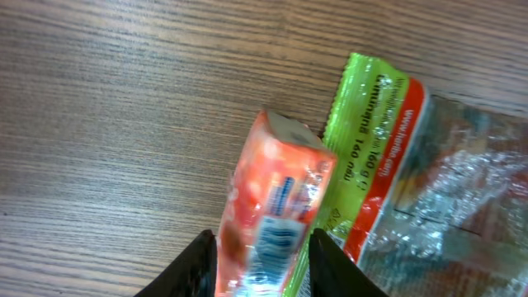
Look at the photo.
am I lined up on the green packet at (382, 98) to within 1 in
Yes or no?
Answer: no
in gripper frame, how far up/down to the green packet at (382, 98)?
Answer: up 4.0 cm
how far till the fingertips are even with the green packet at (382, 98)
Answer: 4.8 cm
